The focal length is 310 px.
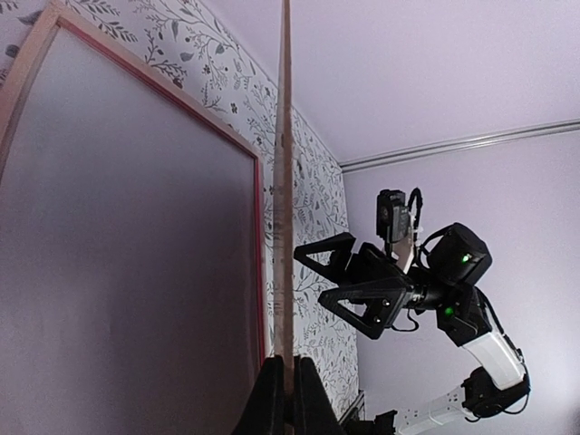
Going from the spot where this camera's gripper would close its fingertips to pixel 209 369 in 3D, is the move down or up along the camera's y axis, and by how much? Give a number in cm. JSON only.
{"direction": "down", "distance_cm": 10.4}

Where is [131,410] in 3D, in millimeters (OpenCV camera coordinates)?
(-119, 151, 183)

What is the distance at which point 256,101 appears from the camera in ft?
1.605

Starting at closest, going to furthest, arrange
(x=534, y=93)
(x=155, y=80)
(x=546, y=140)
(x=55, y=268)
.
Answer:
1. (x=55, y=268)
2. (x=155, y=80)
3. (x=534, y=93)
4. (x=546, y=140)

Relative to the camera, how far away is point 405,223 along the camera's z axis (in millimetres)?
315

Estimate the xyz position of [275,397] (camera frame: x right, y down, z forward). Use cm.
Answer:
(-0.3, 4.6, 6.8)

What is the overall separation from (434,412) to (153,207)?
633 mm

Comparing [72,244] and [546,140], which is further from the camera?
[546,140]

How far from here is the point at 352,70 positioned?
0.583 m

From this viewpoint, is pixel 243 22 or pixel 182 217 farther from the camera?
pixel 243 22

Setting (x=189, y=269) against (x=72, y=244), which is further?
(x=189, y=269)

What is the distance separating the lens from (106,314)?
7.57 inches

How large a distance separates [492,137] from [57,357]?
111.1 centimetres

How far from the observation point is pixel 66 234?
0.175 m

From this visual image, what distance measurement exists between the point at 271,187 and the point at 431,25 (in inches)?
16.62

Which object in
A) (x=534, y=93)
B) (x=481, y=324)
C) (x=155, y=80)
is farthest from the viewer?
(x=534, y=93)

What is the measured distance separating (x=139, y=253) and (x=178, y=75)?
0.671 ft

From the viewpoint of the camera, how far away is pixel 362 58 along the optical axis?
0.550 m

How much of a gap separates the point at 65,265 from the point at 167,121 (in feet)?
0.572

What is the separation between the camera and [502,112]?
2.357 ft

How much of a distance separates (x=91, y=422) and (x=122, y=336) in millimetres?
72

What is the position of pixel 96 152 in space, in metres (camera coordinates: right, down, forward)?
(-0.150, -0.048, 0.209)

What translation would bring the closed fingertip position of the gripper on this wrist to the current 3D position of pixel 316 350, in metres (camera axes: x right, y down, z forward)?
(0.056, 0.210, 0.457)

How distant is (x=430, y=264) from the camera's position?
35.0 centimetres

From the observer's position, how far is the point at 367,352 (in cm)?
85.5

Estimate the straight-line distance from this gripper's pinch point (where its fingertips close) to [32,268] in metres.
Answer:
0.171

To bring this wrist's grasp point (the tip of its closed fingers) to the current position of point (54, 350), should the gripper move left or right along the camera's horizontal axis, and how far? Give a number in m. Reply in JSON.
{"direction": "left", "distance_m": 0.150}
